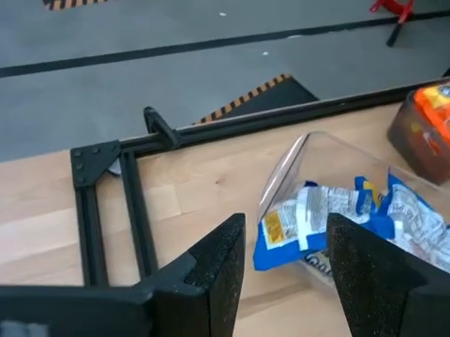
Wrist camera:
Looking down the gripper's axis, the fingertips are behind the brown box @ (423,145) by 33.9 cm.
The lateral correction needed for the brown box @ (423,145) is to the right.
